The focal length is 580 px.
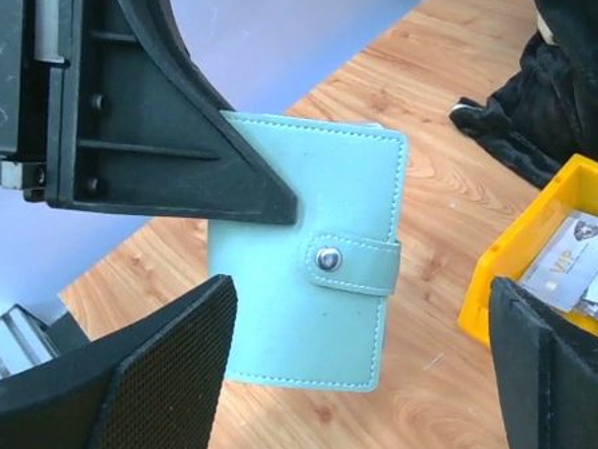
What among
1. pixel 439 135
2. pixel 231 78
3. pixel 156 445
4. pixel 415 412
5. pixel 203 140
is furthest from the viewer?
pixel 231 78

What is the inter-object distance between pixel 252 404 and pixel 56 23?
0.397 m

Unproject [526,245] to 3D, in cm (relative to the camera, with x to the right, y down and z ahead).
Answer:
(19.6, 1.8, 47.2)

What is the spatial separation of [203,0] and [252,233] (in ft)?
1.688

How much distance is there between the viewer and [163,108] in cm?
21.9

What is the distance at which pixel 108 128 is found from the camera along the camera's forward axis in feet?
0.727

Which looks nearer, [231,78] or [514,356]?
[514,356]

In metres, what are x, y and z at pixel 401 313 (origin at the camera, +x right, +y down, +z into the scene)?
(0.097, 0.083, 0.531)

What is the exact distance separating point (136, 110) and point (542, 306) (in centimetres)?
16.3

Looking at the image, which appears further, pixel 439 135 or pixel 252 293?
pixel 439 135

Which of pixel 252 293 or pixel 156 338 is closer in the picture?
pixel 156 338

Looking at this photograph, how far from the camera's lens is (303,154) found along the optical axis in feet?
0.731

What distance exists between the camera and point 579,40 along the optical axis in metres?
0.430

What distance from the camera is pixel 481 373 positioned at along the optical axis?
1.541 ft

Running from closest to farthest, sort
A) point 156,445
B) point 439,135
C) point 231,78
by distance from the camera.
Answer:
point 156,445
point 439,135
point 231,78

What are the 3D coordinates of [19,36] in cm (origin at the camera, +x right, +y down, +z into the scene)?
(-9.0, -6.1, 20.0)

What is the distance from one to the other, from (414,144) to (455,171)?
0.067m

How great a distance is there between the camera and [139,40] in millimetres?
208

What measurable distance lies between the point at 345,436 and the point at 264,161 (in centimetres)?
33.1

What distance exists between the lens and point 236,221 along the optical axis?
22.9 centimetres

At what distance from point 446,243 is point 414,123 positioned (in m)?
0.184

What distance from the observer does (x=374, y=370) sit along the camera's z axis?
22.8cm

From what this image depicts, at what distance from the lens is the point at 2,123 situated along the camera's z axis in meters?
0.204
